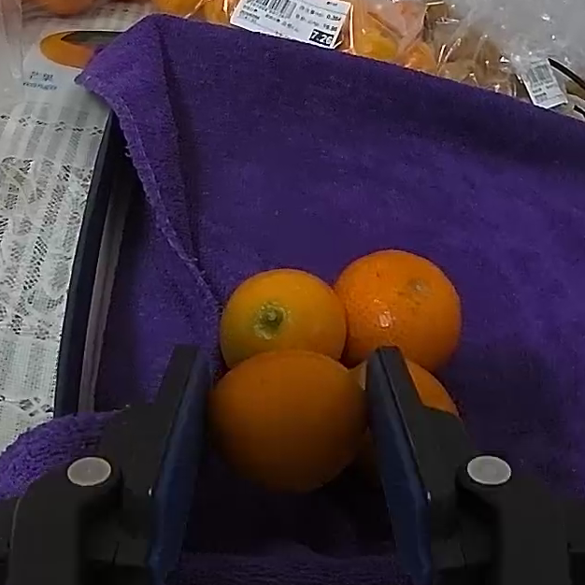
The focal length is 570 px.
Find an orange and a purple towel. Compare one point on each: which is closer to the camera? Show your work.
Orange: at (278, 311), depth ≈ 13.6 cm
Purple towel: at (574, 235), depth ≈ 25.1 cm
Compare the depths: 13.6 < 25.1
Closer to the camera: orange
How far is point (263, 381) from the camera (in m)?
0.109
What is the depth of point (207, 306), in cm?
15.8
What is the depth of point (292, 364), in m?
0.112
